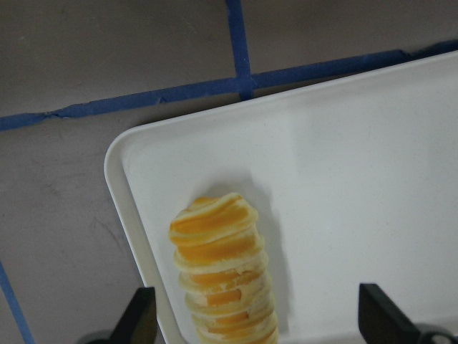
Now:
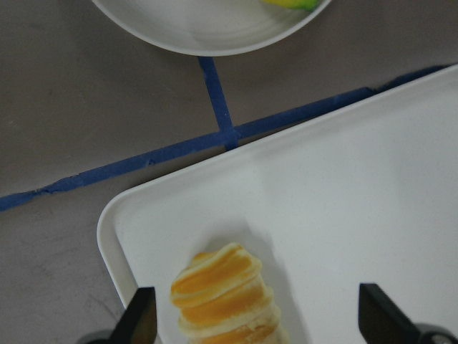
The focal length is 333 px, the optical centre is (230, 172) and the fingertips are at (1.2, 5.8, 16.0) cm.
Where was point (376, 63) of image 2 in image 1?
[418, 24]
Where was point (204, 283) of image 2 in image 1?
[201, 227]
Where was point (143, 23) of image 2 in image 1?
out of view
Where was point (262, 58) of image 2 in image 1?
[293, 1]
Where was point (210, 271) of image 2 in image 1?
[208, 218]
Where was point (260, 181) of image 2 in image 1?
[270, 135]
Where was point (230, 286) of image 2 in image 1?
[225, 233]
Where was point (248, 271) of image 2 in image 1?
[244, 221]
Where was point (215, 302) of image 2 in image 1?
[210, 245]
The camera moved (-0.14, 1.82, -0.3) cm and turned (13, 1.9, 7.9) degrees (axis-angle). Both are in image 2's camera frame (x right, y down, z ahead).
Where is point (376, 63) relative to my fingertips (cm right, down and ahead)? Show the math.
In image 1: (418, 24)
Lens distortion: small
With the camera's turn undone = (418, 24) rotated by (-13, -1.9, -7.9) degrees = (375, 88)
Shift in y = 88 - 63 = 25 px
Pixels from centre = 88 - 172 = -84 px
Depth = (focal length * move down - pixels from centre * move ahead) / shift = (333 * 1.82 - (-84) * (-0.3)) / 25 = (606.06 - 25.2) / 25 = 580.86 / 25 = 23.2 cm
Right of the camera = (x - centre x) * depth / focal length = (376 - 230) * 23.2 / 333 = 10.2 cm
Down from the camera = (y - centre y) * depth / focal length = (63 - 172) * 23.2 / 333 = -7.6 cm
Offset = (right, down, depth) - fingertips = (10.2, -7.6, 23.2) - (1.2, 5.8, 16.0) = (9.0, -13.4, 7.2) cm
Is that point where the fingertips would close? no
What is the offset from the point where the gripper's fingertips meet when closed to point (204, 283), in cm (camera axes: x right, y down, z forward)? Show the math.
In image 1: (201, 227)
Lens distortion: small
With the camera's turn undone = (201, 227) rotated by (-13, -1.9, -7.9) degrees = (201, 314)
Shift in y = 314 - 283 = 31 px
Pixels from centre = 314 - 172 = 142 px
Depth = (focal length * move down - pixels from centre * move ahead) / shift = (333 * 1.82 - 142 * (-0.3)) / 31 = (606.06 - (-42.6)) / 31 = 648.66 / 31 = 20.9 cm
Right of the camera = (x - centre x) * depth / focal length = (204 - 230) * 20.9 / 333 = -1.6 cm
Down from the camera = (y - centre y) * depth / focal length = (283 - 172) * 20.9 / 333 = 7.0 cm
Offset = (right, down, depth) - fingertips = (-1.6, 7.0, 20.9) - (1.2, 5.8, 16.0) = (-2.8, 1.2, 4.9) cm
Is that point where the fingertips would close? no
